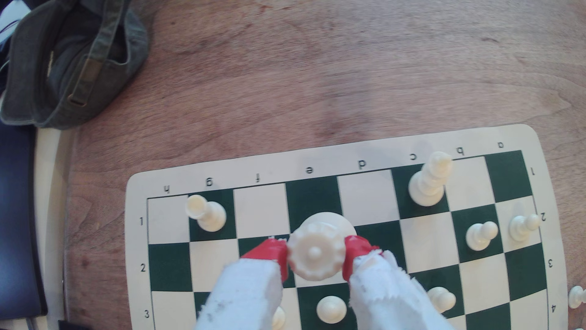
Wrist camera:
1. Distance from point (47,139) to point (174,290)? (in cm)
24.7
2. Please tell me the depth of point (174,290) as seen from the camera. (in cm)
24.8
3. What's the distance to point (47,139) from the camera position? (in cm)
32.5
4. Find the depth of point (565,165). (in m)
0.243
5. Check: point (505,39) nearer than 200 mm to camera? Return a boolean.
false
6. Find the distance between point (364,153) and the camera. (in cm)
26.5
